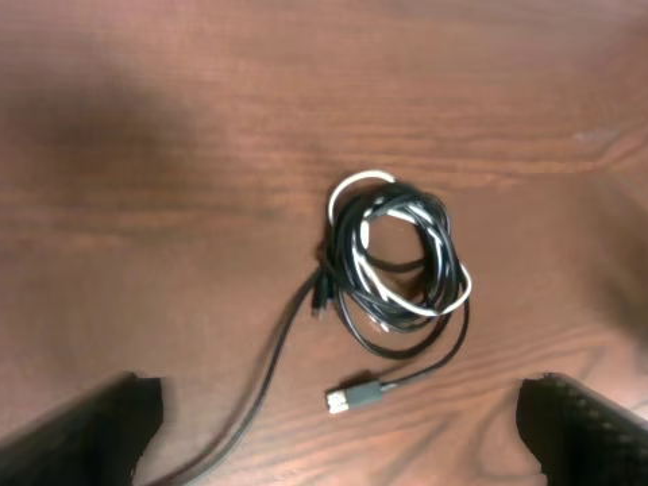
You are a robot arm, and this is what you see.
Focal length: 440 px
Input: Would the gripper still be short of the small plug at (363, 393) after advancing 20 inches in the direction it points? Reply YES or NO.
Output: NO
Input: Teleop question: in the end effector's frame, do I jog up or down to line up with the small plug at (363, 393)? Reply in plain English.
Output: Shift down.
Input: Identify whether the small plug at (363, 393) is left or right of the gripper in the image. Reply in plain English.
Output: Pretty sure it's right.
